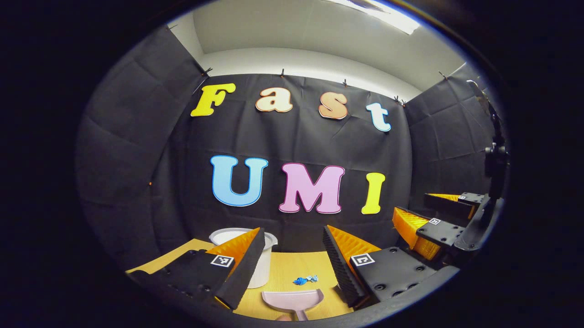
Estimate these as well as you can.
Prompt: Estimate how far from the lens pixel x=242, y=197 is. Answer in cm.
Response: Its depth is about 64.5 cm.

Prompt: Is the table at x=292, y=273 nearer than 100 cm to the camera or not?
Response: yes

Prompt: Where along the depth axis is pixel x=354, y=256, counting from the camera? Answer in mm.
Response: 67 mm from the camera.

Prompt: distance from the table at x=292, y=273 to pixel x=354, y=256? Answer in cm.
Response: Around 66.2 cm, point to point.

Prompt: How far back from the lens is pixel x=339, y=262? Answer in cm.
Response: Maybe 7.4 cm.

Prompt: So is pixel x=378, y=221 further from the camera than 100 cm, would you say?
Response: no

